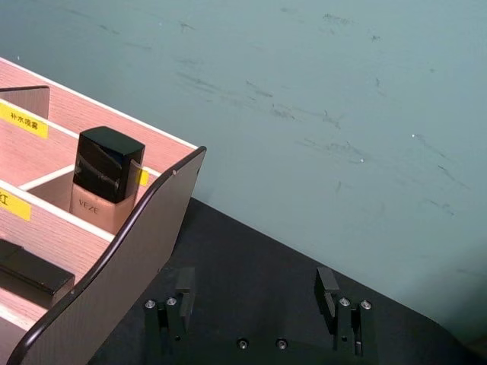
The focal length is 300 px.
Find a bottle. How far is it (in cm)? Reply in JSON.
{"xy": [109, 155], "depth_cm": 19.8}
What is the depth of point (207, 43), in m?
0.39
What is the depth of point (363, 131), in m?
0.37
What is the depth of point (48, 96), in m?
0.29
